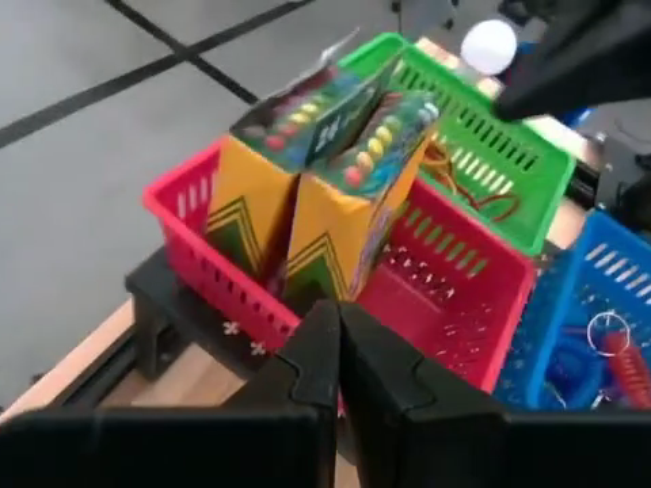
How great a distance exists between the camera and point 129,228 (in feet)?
4.288

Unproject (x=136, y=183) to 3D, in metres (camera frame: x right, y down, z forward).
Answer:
(-0.623, -0.199, 1.407)

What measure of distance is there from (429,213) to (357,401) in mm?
163

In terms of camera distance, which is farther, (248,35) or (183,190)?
(248,35)

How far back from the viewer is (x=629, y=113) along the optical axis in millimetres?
2972

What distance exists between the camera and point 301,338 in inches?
3.21

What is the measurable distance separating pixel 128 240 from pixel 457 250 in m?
1.241

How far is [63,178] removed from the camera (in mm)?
1327

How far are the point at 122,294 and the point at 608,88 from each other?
1.225 metres

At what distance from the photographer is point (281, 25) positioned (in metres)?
2.260

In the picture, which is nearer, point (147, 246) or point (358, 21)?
point (147, 246)

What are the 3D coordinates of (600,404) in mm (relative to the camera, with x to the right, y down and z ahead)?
(145, 85, 239)

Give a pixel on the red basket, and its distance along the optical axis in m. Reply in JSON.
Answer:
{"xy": [456, 293], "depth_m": 0.246}

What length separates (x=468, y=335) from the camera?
0.213 metres

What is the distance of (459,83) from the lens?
302mm

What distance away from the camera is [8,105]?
4.633 feet

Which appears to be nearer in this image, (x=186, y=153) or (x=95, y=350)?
(x=95, y=350)

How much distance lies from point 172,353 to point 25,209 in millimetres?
1197
